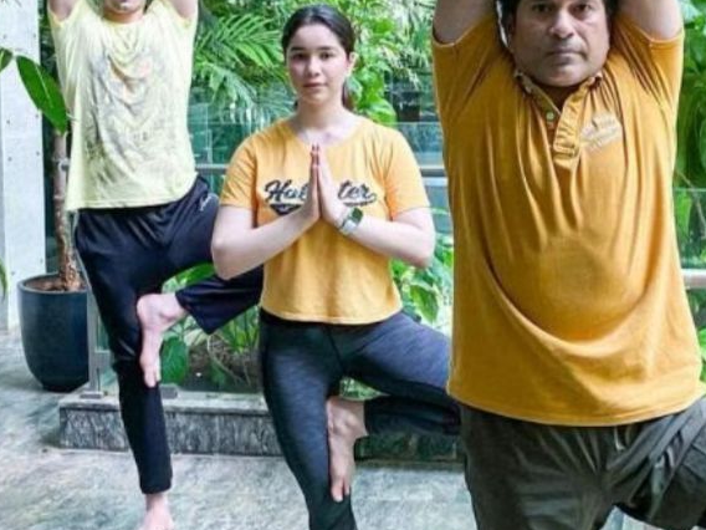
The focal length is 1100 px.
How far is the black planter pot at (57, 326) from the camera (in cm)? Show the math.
Opposite edges: (53, 273), (58, 393)
True size: about 39.4 cm
Size in the image = sqrt((58 - 53)^2 + (393 - 273)^2) = 120 px
Depth = focal length * true size / size in the image = 1100 * 39.4 / 120 = 361.2 cm
